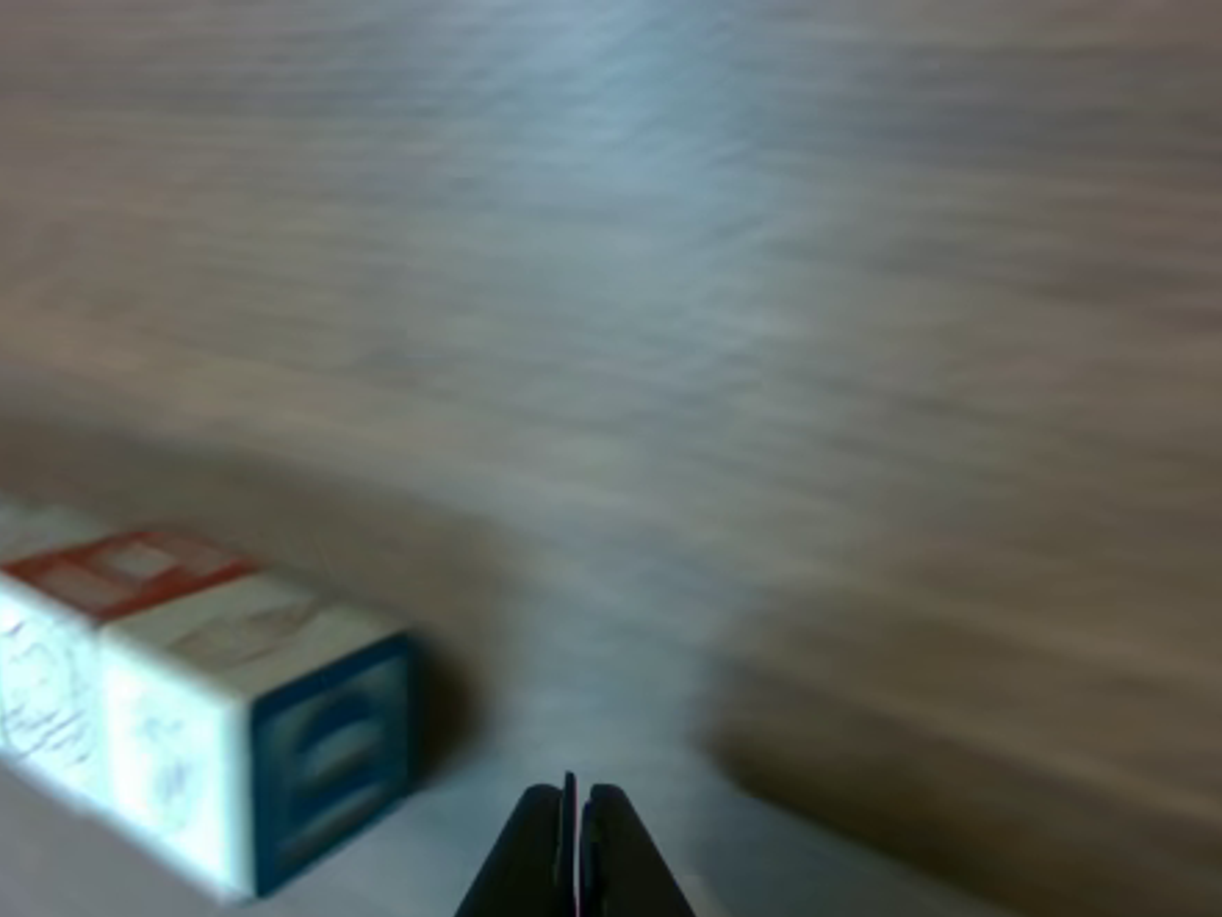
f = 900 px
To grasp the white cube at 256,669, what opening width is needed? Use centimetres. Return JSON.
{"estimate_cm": 3.9}

